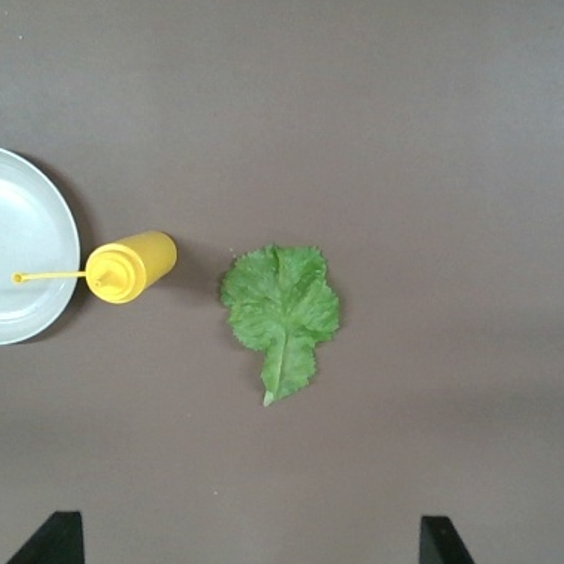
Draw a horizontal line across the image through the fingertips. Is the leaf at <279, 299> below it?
No.
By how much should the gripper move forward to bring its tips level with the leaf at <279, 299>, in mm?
Roughly 422 mm.
